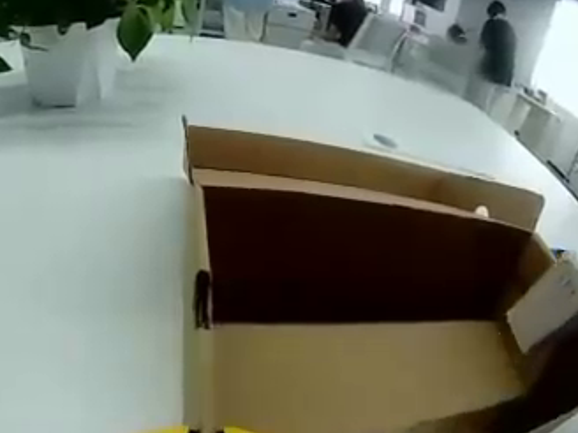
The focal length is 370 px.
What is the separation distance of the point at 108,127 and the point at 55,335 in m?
0.300

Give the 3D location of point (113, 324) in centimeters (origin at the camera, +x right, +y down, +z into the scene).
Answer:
(-11.0, 6.9, 21.0)

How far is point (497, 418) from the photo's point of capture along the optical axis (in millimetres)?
221

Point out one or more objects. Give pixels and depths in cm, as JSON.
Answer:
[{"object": "box", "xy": [332, 389], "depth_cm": 21.2}]

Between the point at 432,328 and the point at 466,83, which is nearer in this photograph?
the point at 432,328

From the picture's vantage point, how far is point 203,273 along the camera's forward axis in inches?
5.67

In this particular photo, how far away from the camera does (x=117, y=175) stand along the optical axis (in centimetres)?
33.7

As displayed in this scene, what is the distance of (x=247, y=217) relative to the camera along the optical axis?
20.1 centimetres

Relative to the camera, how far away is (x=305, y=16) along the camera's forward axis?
8.926 feet

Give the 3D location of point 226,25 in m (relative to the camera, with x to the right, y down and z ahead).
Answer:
(-0.398, -1.457, 2.526)

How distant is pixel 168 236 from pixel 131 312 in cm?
8.1

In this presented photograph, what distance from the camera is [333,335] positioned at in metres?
0.248

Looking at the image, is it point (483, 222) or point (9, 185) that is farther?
point (9, 185)

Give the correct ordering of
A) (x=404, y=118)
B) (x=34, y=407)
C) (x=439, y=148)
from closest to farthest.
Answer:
(x=34, y=407), (x=439, y=148), (x=404, y=118)

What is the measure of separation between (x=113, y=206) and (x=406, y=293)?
0.255 m

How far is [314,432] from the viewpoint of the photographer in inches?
7.13

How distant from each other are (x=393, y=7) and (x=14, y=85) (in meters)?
4.023

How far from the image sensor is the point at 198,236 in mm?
154
